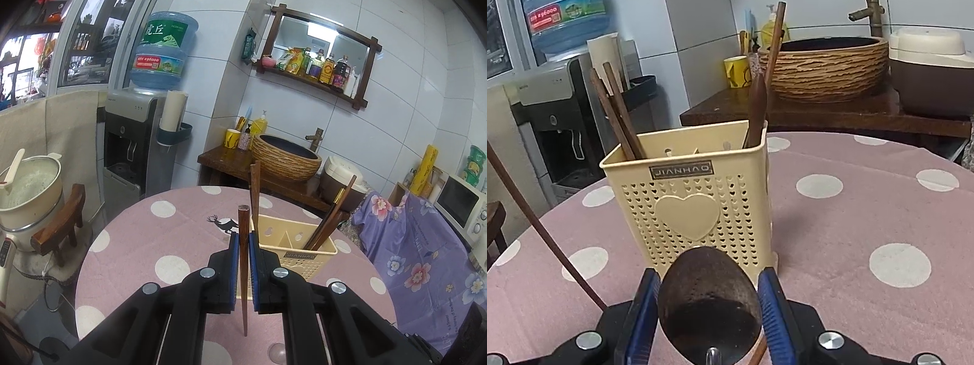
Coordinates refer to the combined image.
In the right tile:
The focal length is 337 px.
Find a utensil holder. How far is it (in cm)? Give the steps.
Location: (691, 199)
Edges: (621, 210), (769, 201)
Size in the image = √((769 − 621)² + (210 − 201)²) = 148 px
Physical size ≈ 13.3 cm
Depth = focal length × physical size ÷ size in the image = 337 × 13.3 ÷ 148 = 30.3 cm
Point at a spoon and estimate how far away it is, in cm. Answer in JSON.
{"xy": [710, 308], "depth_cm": 10.8}
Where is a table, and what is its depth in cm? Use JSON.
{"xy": [902, 330], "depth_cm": 23.9}
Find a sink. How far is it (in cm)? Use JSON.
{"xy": [825, 63], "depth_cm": 72.1}
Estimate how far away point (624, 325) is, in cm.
8.9
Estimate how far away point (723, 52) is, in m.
1.142
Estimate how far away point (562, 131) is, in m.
1.033
